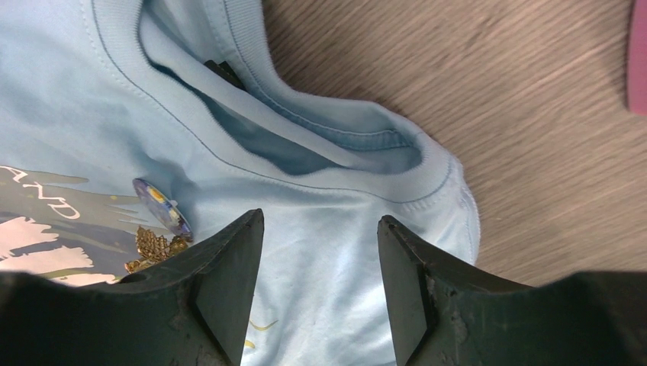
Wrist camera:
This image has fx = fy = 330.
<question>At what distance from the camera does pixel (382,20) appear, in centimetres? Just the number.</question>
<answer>13.1</answer>
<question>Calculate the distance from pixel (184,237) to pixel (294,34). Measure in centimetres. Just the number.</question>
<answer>12.7</answer>
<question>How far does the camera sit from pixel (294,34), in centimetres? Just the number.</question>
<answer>13.7</answer>
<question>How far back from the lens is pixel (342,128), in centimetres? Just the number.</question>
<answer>14.7</answer>
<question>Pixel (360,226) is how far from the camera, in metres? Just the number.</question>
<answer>0.178</answer>
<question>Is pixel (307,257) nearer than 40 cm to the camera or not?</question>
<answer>yep</answer>
